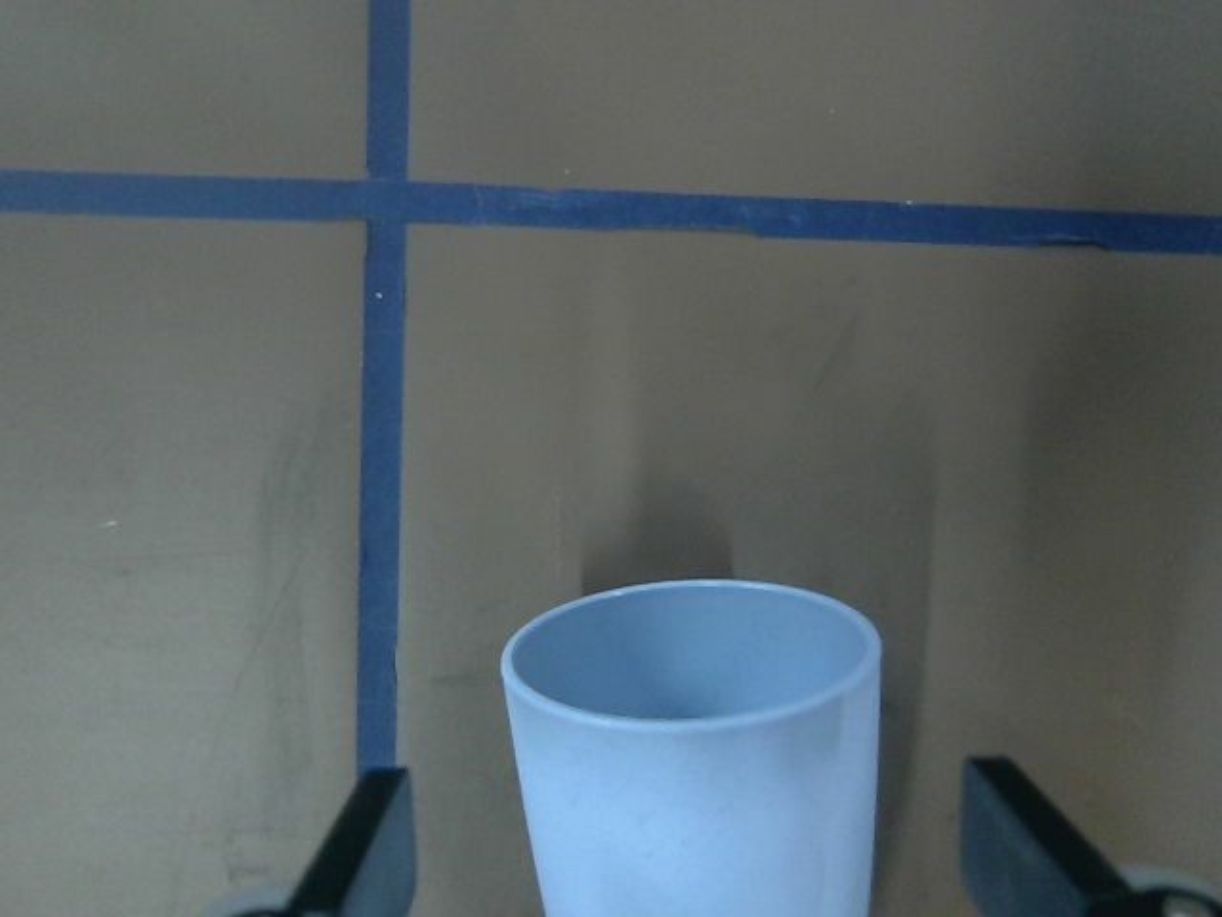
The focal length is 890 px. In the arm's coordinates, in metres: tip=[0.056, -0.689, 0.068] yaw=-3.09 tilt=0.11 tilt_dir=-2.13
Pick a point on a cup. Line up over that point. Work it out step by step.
Cup: at (692, 767)
Spot straight below the gripper: (680, 780)
Gap right in the image ≈ 0.001 m
Gap up in the image ≈ 0.005 m
Image right, in the arm's axes = (cos(yaw), sin(yaw)) = (cos(-3.09), sin(-3.09)) = (-0.999, -0.052)
Image up, in the arm's axes = (-sin(yaw), cos(yaw)) = (0.052, -0.999)
Move = gap right × image right + gap up × image up = 0.001 × (-0.999, -0.052) + 0.005 × (0.052, -0.999) = (-0.001, -0.005) m
New position = tip + move = (0.056, -0.689) + (-0.001, -0.005) = (0.055, -0.694) m
Distance to move = √((-0.001)² + (-0.005)²) = 0.005 m
Already lined up (within 0.02 m)? 0.005 < 0.02, so yes
